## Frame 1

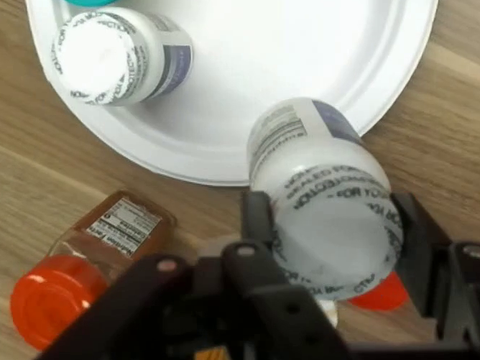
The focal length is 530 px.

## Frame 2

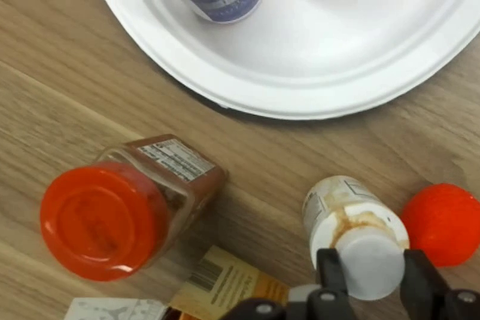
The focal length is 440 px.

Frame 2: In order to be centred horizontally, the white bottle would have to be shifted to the left.
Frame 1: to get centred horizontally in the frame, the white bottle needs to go left.
